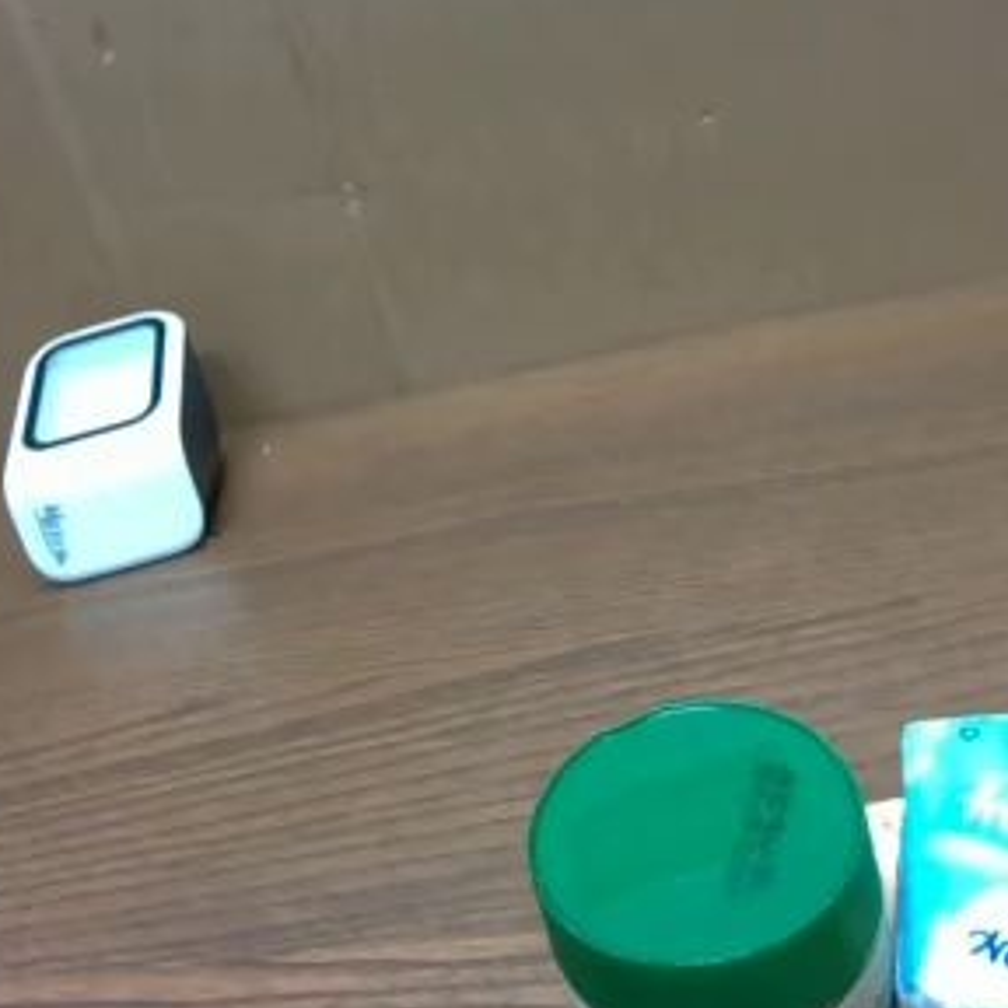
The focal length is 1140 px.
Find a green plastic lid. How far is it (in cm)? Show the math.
Position in the image: (705, 876)
Endpoints: (543, 909), (869, 844)
Size in the image = sqrt((869 - 543)^2 + (909 - 844)^2) = 332 px
Actual size: about 6.1 cm
Distance from the camera = focal length * actual size / size in the image = 1140 * 6.1 / 332 = 20.9 cm
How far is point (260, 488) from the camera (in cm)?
60.2
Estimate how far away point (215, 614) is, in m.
0.500
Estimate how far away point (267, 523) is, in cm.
56.2
